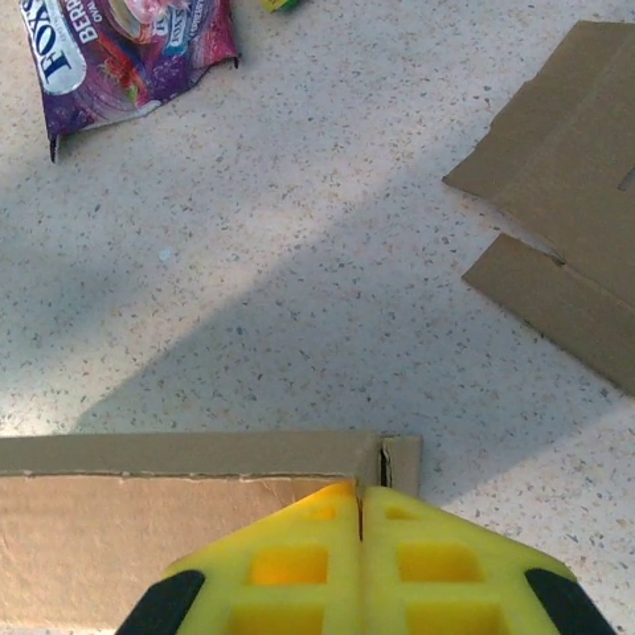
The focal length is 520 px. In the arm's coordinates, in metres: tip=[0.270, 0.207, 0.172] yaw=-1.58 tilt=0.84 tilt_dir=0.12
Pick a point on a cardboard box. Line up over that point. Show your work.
Cardboard box: pixel (634, 155)
Spot straight below the gripper: (413, 519)
Offset right in the image ≈ 0.125 m
Offset up in the image ≈ 0.176 m
Image right, in the arm's axes = (cos(yaw), sin(yaw)) = (cos(-1.58), sin(-1.58)) = (-0.009, -1.000)
Image up, in the arm's axes = (-sin(yaw), cos(yaw)) = (1.000, -0.009)
Move = offset right × image right + offset up × image up = 0.125 × (-0.009, -1.000) + 0.176 × (1.000, -0.009) = (0.175, -0.127) m
New position = tip + move = (0.270, 0.207) + (0.175, -0.127) = (0.445, 0.080) m
Length of the move = √(0.175² + (-0.127)²) = 0.216 m
Already lined up (within 0.02 m)? 0.216 ≥ 0.02, so no
